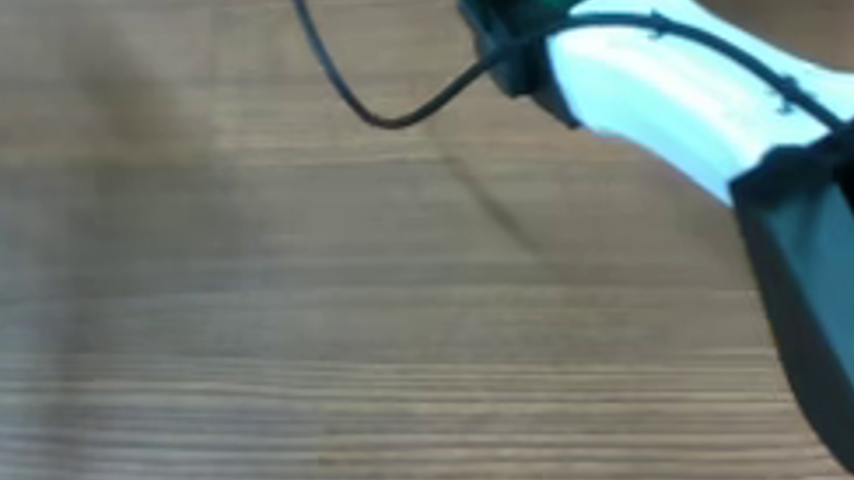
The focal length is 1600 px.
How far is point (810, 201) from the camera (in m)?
0.544
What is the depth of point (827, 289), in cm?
54.5
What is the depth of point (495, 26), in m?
0.742
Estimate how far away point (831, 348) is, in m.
0.546
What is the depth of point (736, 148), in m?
0.585
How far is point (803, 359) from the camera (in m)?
0.573
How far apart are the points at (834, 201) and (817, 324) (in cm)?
4.2
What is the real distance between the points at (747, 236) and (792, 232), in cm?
2.2
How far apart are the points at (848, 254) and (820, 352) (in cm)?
3.5
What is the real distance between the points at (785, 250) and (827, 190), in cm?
2.5
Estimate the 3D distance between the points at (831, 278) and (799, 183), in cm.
3.4
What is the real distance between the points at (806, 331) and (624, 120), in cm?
17.0
